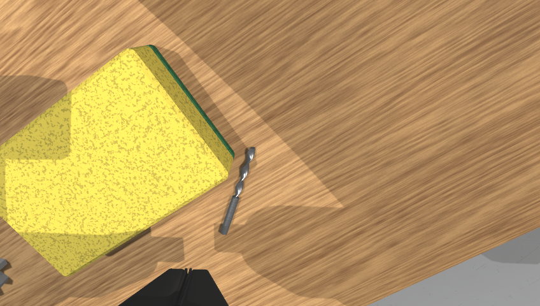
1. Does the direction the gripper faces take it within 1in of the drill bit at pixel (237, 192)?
yep
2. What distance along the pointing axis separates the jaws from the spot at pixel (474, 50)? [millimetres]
about 72mm
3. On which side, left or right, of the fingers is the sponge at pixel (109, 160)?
left
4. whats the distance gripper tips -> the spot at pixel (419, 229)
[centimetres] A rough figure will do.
about 14cm
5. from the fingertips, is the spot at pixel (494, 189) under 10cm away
nope
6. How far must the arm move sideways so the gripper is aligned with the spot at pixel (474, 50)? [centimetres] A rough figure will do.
right 13cm
